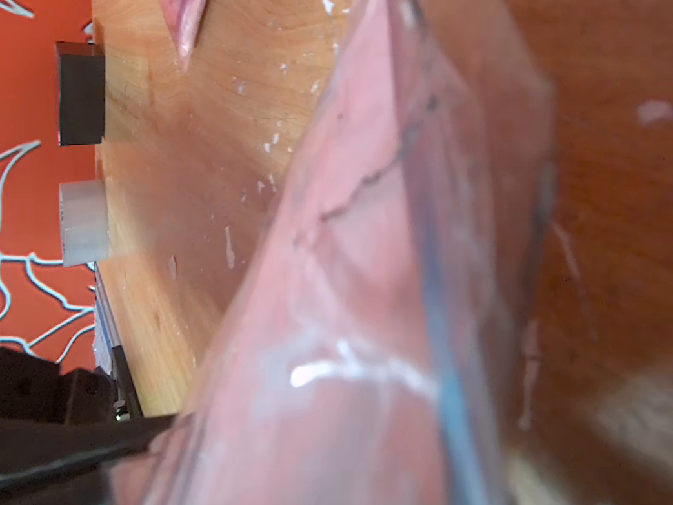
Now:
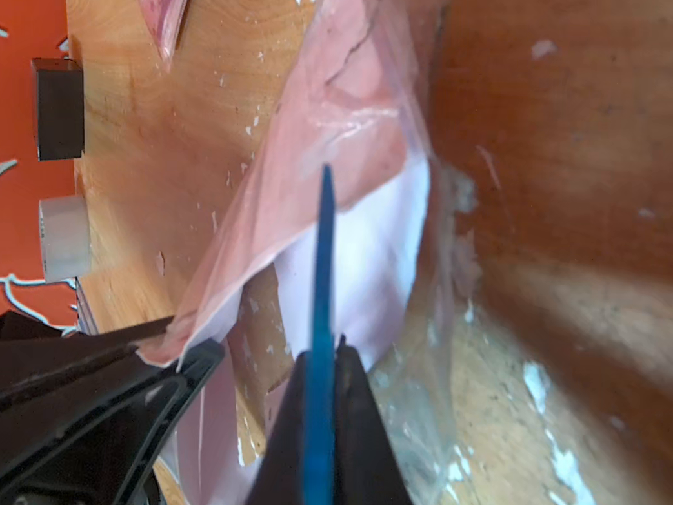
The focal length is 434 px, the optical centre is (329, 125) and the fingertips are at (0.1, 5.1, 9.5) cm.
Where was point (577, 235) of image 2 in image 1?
out of view
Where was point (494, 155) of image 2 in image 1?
[573, 237]
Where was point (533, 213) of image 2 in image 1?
[624, 322]
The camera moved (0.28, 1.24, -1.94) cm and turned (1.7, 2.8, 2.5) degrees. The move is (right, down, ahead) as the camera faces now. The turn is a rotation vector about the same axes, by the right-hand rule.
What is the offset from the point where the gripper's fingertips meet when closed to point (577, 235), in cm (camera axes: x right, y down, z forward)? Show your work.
Same point in image 1: out of view, so can't triangulate
Depth by eye ~ 8.4 cm
Right of the camera = (x - centre x) * depth / focal length = (577 - 329) * 8.4 / 434 = 4.8 cm
Down from the camera = (y - centre y) * depth / focal length = (235 - 125) * 8.4 / 434 = 2.1 cm
Offset = (right, down, depth) - fingertips = (4.8, 2.1, 8.4) - (0.1, 5.1, 9.5) = (4.7, -3.0, -1.1) cm
If I closed now, would that point be between the fingertips? no
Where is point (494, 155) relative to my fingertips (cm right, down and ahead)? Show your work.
Same point in image 1: (573, 237)
Lens distortion: small
Corrected for the turn = (573, 237) rotated by (-1.7, -2.8, -2.5) degrees = (552, 238)
Shift in y = 238 - 155 = 83 px
Pixels from centre = 238 - 125 = 113 px
Depth = (focal length * move down - pixels from centre * move ahead) / shift = (434 * 1.24 - 113 * (-1.94)) / 83 = (538.16 - (-219.22)) / 83 = 757.38 / 83 = 9.1 cm
Right of the camera = (x - centre x) * depth / focal length = (494 - 329) * 9.1 / 434 = 3.5 cm
Down from the camera = (y - centre y) * depth / focal length = (155 - 125) * 9.1 / 434 = 0.6 cm
Offset = (right, down, depth) - fingertips = (3.5, 0.6, 9.1) - (0.1, 5.1, 9.5) = (3.4, -4.5, -0.4) cm
If I closed now, would that point be between the fingertips? no
